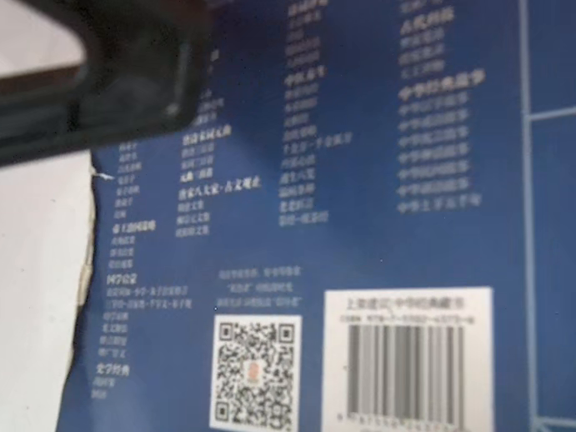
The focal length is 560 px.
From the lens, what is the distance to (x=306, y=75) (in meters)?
0.142

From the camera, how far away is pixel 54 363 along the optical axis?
18.2cm

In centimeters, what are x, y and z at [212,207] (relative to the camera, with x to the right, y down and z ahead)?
(-2.1, -0.2, 15.3)

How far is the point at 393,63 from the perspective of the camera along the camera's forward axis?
129 mm

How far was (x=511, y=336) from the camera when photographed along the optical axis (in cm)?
10.6

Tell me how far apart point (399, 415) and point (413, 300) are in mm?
23

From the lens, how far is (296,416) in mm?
129

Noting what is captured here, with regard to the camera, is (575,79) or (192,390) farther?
(192,390)

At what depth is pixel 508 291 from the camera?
0.107 meters

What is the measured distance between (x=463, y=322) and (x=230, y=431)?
6.4cm

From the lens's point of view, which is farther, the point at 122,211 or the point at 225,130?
the point at 122,211

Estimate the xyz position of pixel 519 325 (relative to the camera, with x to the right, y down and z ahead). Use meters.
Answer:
(0.043, 0.019, 0.105)

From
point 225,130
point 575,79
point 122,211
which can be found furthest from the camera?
point 122,211

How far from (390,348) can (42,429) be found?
0.127m

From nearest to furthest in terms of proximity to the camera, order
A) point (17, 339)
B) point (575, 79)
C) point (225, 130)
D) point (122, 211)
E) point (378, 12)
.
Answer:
point (575, 79), point (378, 12), point (225, 130), point (122, 211), point (17, 339)

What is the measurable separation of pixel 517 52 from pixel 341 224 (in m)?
0.048

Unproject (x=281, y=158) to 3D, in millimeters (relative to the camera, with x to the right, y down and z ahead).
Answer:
(-2, -13, 142)

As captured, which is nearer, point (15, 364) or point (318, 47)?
point (318, 47)

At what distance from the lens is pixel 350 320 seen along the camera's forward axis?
125 millimetres

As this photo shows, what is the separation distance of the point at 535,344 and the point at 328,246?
0.157 feet

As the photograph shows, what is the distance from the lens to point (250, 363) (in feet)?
0.455

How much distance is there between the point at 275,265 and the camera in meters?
0.139
